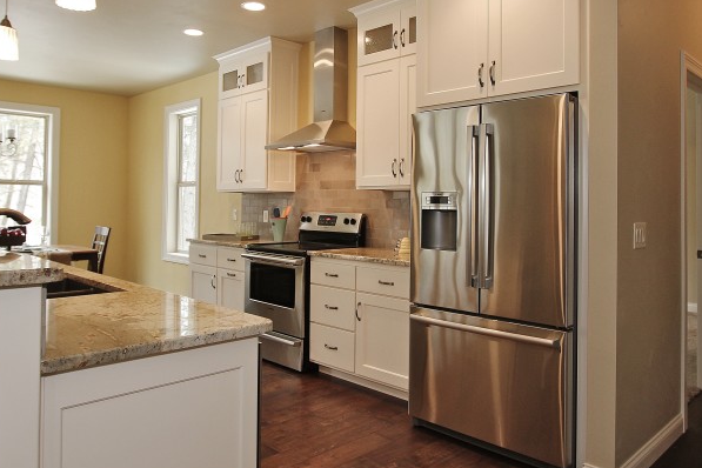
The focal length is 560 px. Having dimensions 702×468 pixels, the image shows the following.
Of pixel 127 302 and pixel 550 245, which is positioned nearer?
pixel 127 302

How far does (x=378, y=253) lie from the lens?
380cm

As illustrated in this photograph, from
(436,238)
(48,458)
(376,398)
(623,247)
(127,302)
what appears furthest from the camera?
(376,398)

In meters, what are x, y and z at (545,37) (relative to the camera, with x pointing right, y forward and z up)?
(0.90, 2.56, 0.92)

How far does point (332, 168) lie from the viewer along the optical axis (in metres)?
4.68

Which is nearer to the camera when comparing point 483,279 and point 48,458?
point 48,458

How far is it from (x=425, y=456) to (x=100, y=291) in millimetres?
1698

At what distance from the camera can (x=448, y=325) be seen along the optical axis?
9.45 feet

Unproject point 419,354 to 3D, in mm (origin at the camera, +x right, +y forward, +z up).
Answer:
(360, 3036, -631)

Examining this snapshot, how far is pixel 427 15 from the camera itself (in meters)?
3.02

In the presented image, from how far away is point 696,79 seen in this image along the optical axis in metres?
3.30

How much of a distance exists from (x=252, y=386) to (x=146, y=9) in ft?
11.2

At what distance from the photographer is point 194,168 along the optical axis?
6400mm

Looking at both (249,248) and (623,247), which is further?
(249,248)

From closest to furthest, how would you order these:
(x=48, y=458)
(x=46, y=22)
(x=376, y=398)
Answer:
(x=48, y=458), (x=376, y=398), (x=46, y=22)

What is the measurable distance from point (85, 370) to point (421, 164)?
6.80ft

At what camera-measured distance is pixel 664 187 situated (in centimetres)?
282

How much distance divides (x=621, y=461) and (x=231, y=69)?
436 cm

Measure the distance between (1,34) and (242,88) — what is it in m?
2.72

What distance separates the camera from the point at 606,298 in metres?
2.44

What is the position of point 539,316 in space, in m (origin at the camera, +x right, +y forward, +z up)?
(0.84, 2.56, -0.36)

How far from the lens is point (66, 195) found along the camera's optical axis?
22.8 ft

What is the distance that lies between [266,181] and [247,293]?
1023mm
